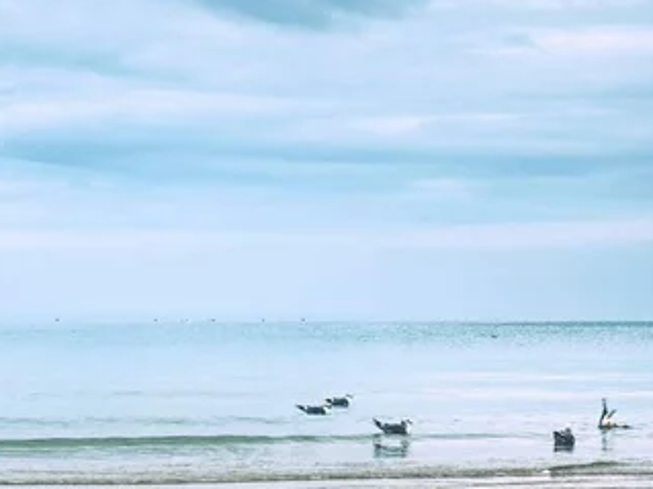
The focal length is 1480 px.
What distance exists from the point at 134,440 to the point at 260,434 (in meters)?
5.40

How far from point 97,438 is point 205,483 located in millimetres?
15261

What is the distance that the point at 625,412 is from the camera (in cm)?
7013

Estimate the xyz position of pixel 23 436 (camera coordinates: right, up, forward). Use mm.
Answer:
(-11386, -7229, 55276)

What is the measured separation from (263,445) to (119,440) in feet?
17.2

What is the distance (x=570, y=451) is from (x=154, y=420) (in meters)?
20.5

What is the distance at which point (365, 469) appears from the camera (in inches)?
1701

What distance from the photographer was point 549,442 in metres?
52.7

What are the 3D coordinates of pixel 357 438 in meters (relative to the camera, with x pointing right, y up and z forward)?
(1.16, -7.33, 55.56)

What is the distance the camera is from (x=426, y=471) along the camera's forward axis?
4183 cm

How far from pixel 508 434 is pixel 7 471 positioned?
21001mm

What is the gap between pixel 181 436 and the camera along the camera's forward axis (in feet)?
178

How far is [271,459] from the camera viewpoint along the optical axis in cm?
4660

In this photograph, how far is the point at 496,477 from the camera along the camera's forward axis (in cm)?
4004

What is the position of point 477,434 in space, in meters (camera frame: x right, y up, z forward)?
(5.81, -7.31, 56.66)

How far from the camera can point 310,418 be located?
65.2m

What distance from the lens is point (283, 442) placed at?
53.1 metres
